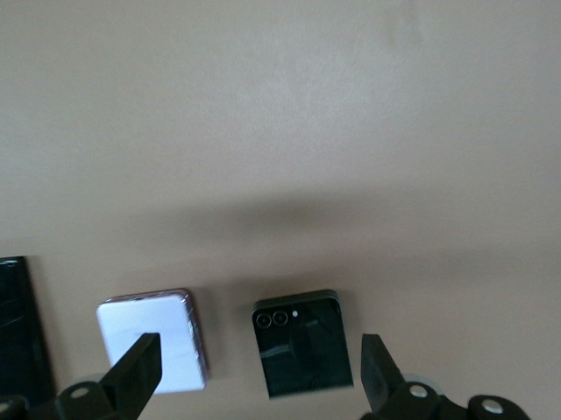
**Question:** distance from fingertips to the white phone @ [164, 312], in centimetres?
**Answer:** about 13.4 cm

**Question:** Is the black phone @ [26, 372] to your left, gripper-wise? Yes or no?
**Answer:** yes

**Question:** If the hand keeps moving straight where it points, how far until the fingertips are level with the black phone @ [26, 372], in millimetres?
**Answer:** about 113 mm

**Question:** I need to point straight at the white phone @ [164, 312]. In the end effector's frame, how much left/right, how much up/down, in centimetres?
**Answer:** left by 8.4 cm, then down by 2.5 cm

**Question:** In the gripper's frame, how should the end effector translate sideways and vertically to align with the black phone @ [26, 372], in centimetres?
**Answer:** left by 20.6 cm, then down by 8.2 cm

